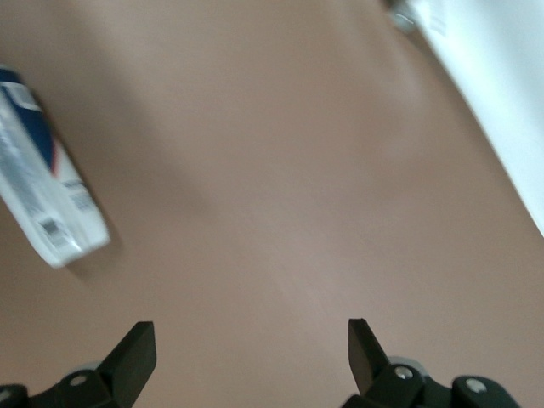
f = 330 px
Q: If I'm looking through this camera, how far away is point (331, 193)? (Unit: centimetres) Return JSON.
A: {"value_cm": 45.7}
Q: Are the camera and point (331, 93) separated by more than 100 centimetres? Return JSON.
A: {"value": false}
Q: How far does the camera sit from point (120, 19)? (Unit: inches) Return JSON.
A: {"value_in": 15.6}
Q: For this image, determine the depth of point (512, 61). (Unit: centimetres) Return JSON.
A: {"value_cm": 44.1}
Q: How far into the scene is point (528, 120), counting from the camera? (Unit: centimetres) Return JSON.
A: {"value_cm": 46.2}
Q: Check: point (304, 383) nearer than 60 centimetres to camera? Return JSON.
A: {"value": true}
